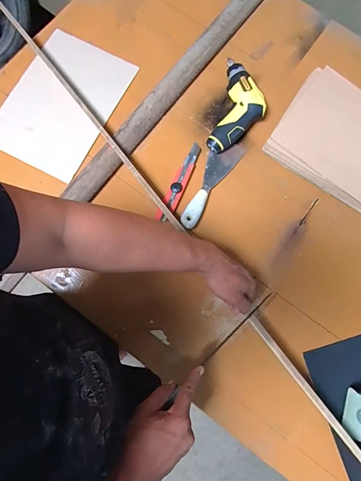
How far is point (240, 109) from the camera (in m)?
0.59
